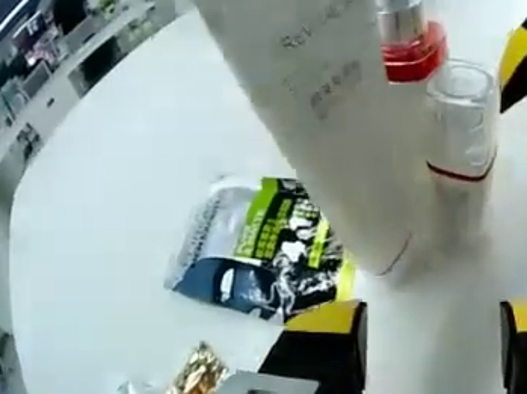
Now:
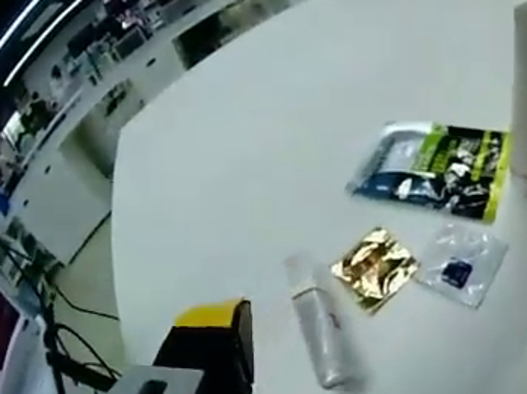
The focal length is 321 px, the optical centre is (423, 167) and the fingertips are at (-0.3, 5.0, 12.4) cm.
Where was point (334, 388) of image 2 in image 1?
out of view
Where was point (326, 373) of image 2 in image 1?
out of view
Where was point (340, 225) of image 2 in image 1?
[166, 338]
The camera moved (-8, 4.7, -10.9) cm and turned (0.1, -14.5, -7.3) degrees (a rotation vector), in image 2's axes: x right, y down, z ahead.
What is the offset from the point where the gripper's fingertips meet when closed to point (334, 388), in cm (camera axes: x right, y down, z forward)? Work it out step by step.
Match in image 1: out of view, so can't triangulate
Estimated depth ≈ 20.3 cm
Right of the camera ≈ -7.1 cm
Down from the camera ≈ 17.6 cm
From the fingertips = (right, down, depth) - fingertips = (-7.1, 17.6, 20.3) - (-0.3, 5.0, 12.4) = (-6.8, 12.6, 7.9) cm
Between the fingers? no
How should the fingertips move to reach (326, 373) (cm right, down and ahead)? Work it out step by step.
Match in image 1: out of view, so can't triangulate
Estimated depth ≈ 18.9 cm
Right of the camera ≈ -7.0 cm
Down from the camera ≈ 14.9 cm
From the fingertips = (right, down, depth) - fingertips = (-7.0, 14.9, 18.9) - (-0.3, 5.0, 12.4) = (-6.7, 9.9, 6.5) cm
Between the fingers? no
